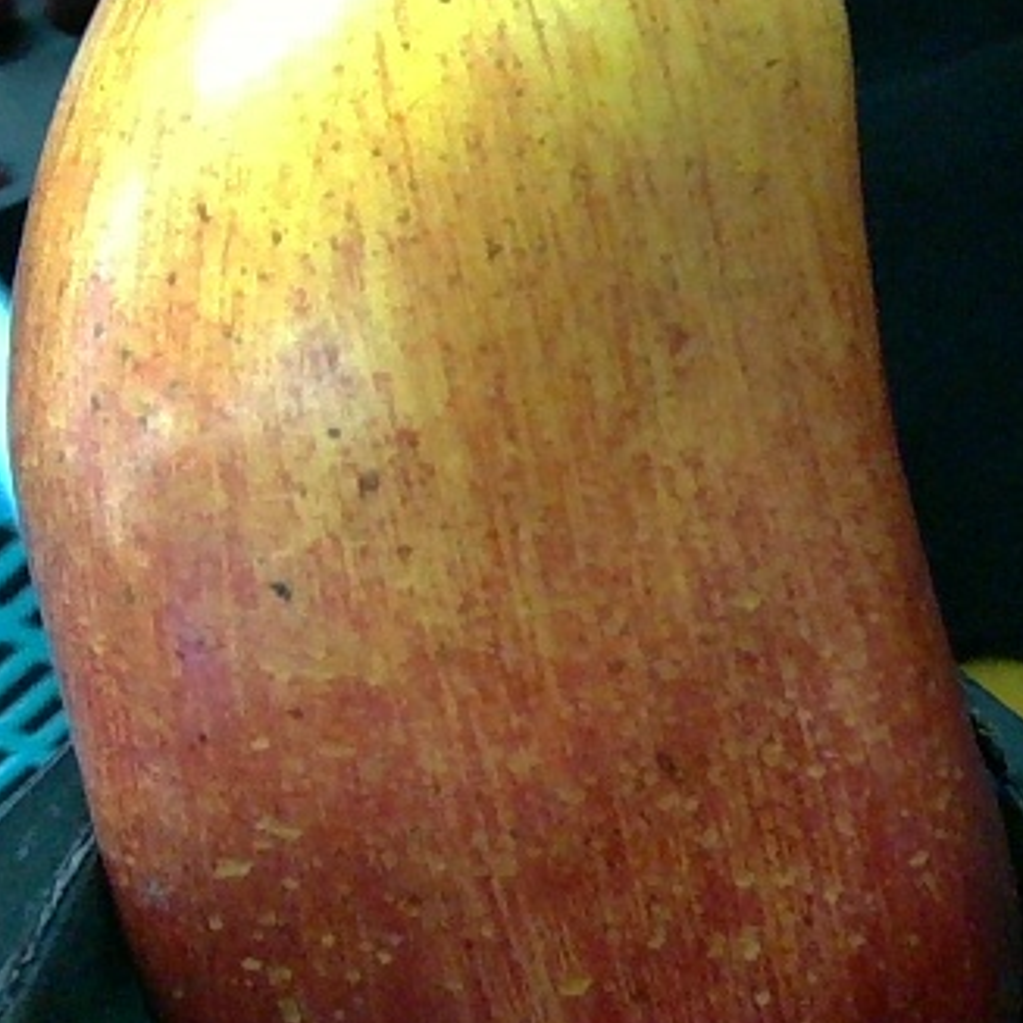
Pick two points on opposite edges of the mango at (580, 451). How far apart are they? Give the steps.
Real size ~ 5.0 cm
Opposite edges: (32, 557), (883, 394)
Size in the image = sqrt((883 - 32)**2 + (557 - 394)**2) = 866 px
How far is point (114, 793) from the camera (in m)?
0.074
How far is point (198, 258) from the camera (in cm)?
6.5
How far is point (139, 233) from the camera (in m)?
0.066
